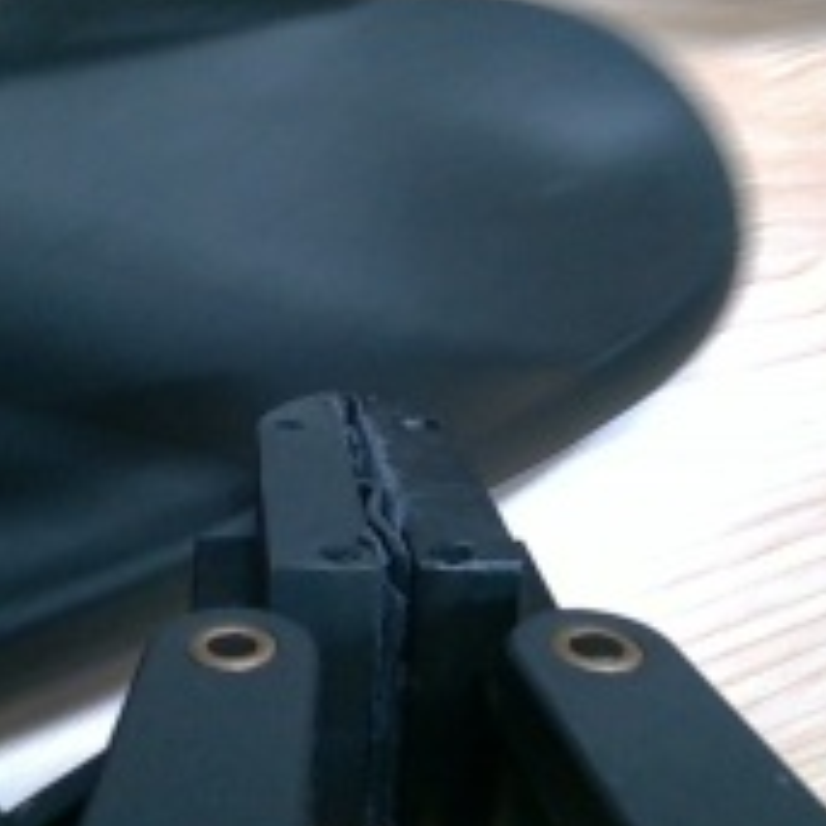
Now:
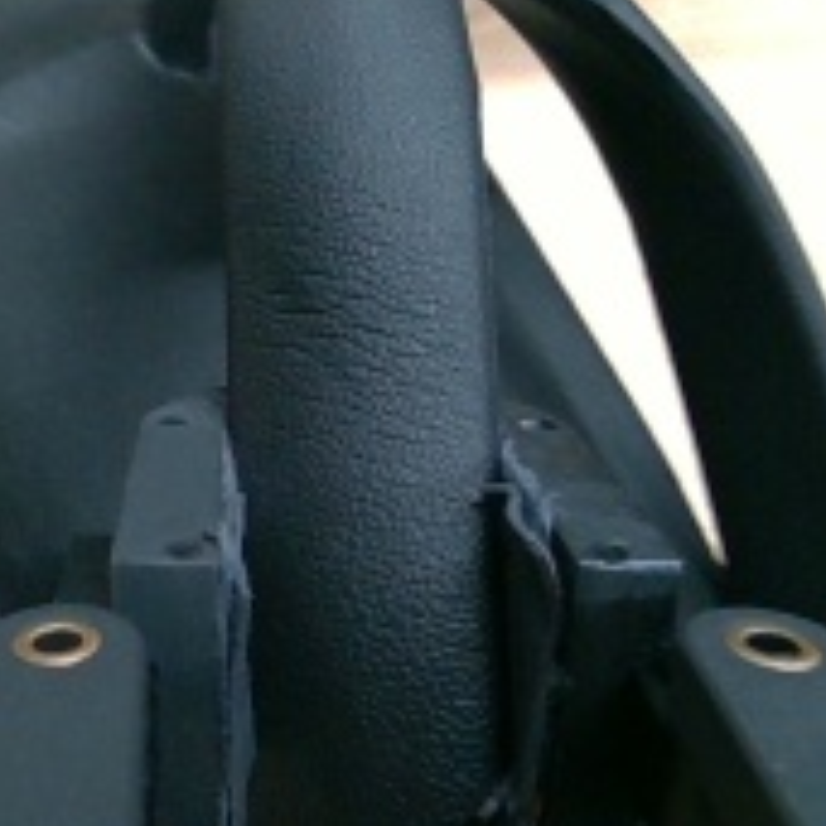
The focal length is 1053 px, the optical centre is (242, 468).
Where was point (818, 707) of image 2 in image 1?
on the gripper
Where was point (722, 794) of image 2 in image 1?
on the gripper
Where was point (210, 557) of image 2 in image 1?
moved
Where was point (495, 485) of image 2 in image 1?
on the gripper
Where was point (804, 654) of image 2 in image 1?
on the gripper
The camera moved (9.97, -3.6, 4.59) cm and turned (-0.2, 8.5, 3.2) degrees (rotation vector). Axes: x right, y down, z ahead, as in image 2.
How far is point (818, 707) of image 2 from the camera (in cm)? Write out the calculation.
In image 1: it moves with the camera, so can't triangulate
Depth ≈ 6.6 cm
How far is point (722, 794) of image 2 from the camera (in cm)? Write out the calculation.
In image 1: it moves with the camera, so can't triangulate
Depth ≈ 6.4 cm
